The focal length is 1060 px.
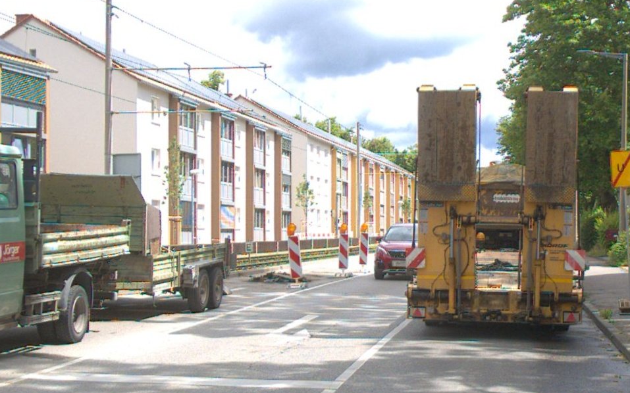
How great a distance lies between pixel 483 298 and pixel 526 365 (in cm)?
260

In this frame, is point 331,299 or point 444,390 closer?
point 444,390

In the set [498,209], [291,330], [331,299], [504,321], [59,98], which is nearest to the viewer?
[504,321]

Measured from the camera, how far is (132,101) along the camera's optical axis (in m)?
55.3

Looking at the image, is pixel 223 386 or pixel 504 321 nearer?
pixel 223 386

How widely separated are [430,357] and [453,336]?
2.57 meters

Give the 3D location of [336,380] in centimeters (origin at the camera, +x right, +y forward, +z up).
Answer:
(23, 1090, -181)

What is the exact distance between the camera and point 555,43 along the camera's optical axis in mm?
51392

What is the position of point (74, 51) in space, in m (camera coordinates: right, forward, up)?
(-12.42, 56.17, 7.13)

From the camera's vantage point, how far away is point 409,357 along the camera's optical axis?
12.9 meters

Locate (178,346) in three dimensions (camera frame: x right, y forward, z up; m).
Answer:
(-1.79, 13.98, -1.87)

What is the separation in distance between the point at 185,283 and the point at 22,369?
7341mm

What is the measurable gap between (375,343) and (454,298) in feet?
4.28

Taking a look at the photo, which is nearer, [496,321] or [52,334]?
[52,334]

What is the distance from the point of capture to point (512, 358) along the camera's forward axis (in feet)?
42.3

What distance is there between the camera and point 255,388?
34.0 feet

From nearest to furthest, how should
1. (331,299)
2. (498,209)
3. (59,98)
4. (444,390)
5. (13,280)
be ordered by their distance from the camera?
(444,390) < (13,280) < (331,299) < (498,209) < (59,98)

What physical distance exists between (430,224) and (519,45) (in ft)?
146

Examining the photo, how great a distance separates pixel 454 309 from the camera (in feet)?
48.4

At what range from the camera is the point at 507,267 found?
17967mm

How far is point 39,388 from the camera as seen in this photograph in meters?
10.4

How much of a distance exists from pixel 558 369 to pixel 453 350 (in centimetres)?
208

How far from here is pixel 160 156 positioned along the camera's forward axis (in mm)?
58218
